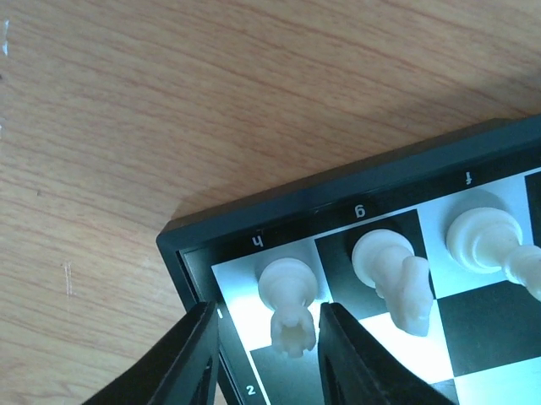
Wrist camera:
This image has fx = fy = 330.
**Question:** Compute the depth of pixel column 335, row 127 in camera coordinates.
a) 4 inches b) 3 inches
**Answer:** a

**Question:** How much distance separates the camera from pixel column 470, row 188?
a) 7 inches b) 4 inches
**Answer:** b

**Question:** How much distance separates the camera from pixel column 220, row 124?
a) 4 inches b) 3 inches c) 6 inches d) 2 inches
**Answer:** a

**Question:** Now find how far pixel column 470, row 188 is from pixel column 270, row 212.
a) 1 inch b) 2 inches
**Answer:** b

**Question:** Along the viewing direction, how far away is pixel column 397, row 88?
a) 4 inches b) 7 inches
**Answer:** a

